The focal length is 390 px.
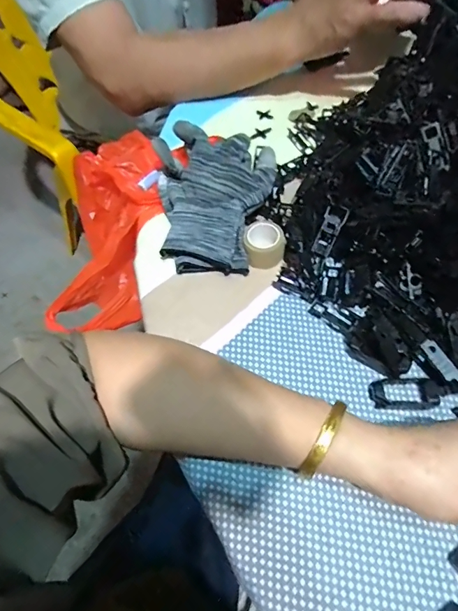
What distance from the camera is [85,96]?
38.41 inches

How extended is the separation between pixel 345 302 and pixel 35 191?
1529 millimetres

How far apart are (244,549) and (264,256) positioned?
0.225 metres

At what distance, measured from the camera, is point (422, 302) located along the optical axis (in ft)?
1.061

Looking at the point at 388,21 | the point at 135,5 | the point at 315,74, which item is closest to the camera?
the point at 388,21

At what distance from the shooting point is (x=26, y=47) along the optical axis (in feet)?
3.258

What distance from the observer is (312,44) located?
1.420 ft

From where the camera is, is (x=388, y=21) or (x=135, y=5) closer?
(x=388, y=21)

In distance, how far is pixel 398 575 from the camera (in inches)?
9.66

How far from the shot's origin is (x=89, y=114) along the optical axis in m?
1.026

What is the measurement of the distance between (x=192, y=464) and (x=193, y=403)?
63 millimetres

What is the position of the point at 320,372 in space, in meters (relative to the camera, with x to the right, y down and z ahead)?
(0.074, 0.054, 0.313)

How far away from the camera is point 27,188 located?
1.531 m

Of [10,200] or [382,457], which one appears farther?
[10,200]

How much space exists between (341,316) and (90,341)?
0.676ft

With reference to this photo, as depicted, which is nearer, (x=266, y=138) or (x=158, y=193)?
(x=158, y=193)

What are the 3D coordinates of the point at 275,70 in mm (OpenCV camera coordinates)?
(55, -279, 464)

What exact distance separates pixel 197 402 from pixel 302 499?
0.338ft

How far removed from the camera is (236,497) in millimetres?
271

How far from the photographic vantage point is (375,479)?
223 mm

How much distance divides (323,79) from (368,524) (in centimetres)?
54.0

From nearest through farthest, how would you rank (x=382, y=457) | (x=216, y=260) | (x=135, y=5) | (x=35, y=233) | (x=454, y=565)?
(x=382, y=457)
(x=454, y=565)
(x=216, y=260)
(x=135, y=5)
(x=35, y=233)

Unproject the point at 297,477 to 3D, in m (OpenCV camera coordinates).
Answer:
(0.048, 0.122, 0.276)
